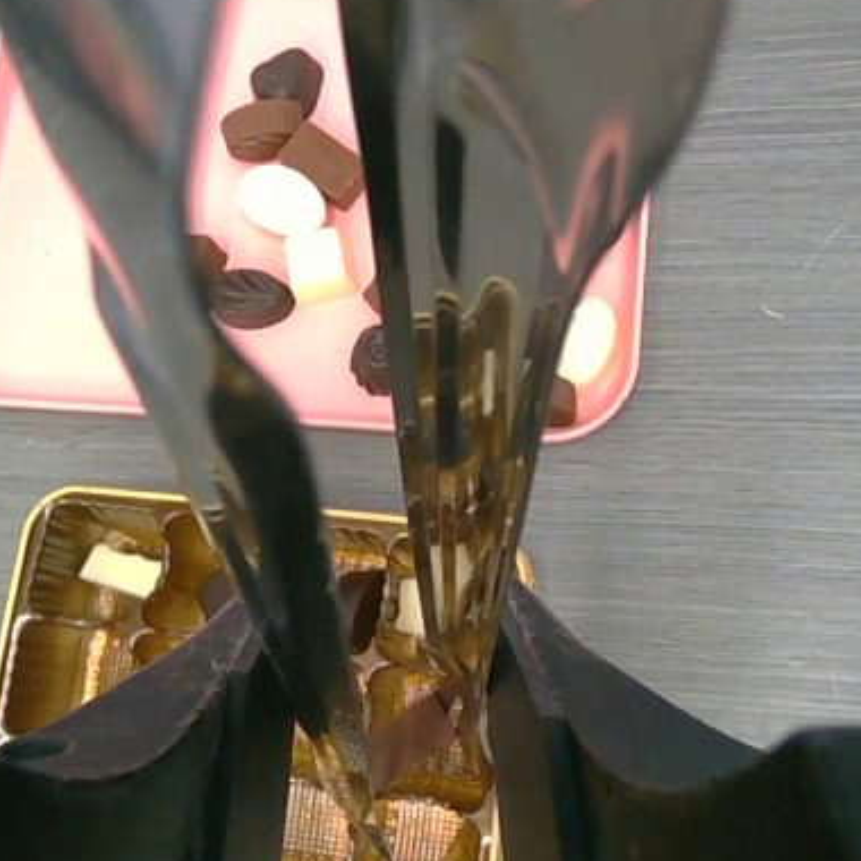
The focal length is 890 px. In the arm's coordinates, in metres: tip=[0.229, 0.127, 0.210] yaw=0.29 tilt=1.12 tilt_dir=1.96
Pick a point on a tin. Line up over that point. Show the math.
Tin: pixel (26, 631)
Where the gripper would land: (394, 597)
Error right in the picture ≈ -0.167 m
Error up in the picture ≈ 0.007 m, after correcting for the viewing angle (in raw pixels, the point is below the landing spot)
Picture right, in the arm's axes = (cos(yaw), sin(yaw)) = (cos(0.29), sin(0.29)) = (0.958, 0.286)
Picture up, in the arm's axes = (-sin(yaw), cos(yaw)) = (-0.286, 0.958)
Move = error right × picture right + error up × picture up = -0.167 × (0.958, 0.286) + 0.007 × (-0.286, 0.958) = (-0.162, -0.041) m
Goal = tip + move = (0.229, 0.127) + (-0.162, -0.041) = (0.067, 0.086) m
Distance to move = √((-0.162)² + (-0.041)²) = 0.167 m
Lined up to begin with (within 0.02 m)? 0.167 ≥ 0.02, so no
